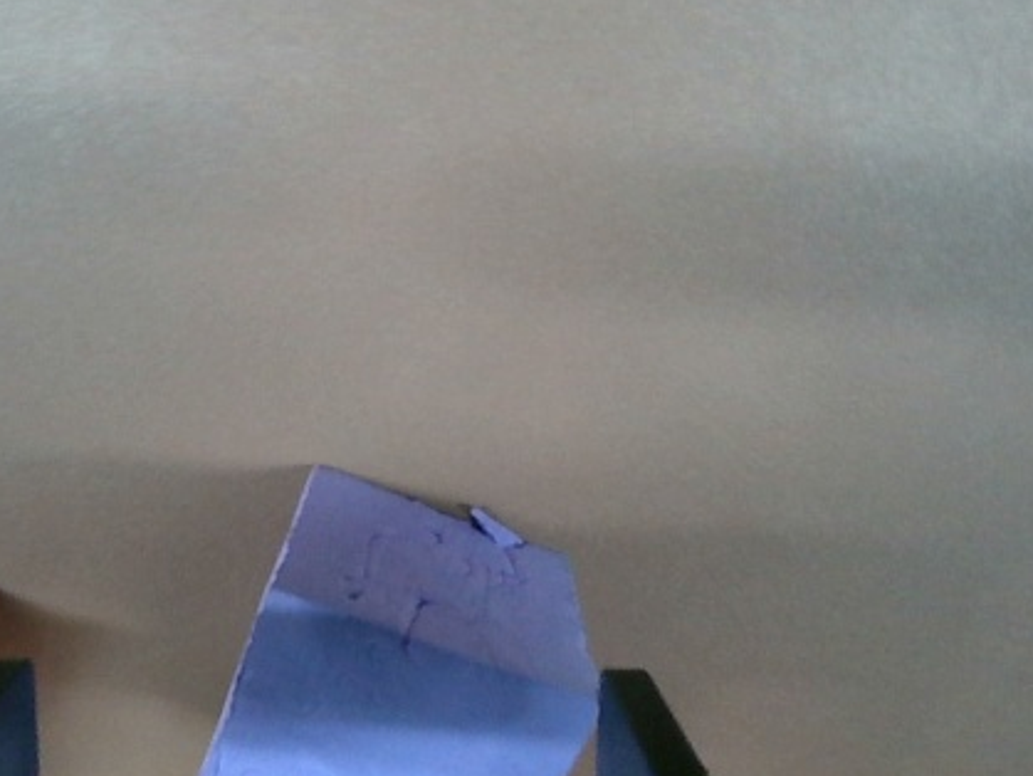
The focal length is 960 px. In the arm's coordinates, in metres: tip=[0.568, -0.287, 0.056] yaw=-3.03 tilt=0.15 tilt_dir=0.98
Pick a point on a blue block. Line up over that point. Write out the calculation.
Blue block: at (396, 727)
Where the gripper would land: (319, 713)
Error right in the image ≈ 0.013 m
Error up in the image ≈ -0.002 m
Image right, in the arm's axes = (cos(yaw), sin(yaw)) = (cos(-3.03), sin(-3.03)) = (-0.994, -0.111)
Image up, in the arm's axes = (-sin(yaw), cos(yaw)) = (0.111, -0.994)
Move = error right × image right + error up × image up = 0.013 × (-0.994, -0.111) + (-0.002) × (0.111, -0.994) = (-0.013, 0.001) m
Goal = tip + move = (0.568, -0.287) + (-0.013, 0.001) = (0.555, -0.286) m
Length of the move = √((-0.013)² + 0.001²) = 0.013 m
Lined up to begin with (within 0.02 m)? 0.013 < 0.02, so yes
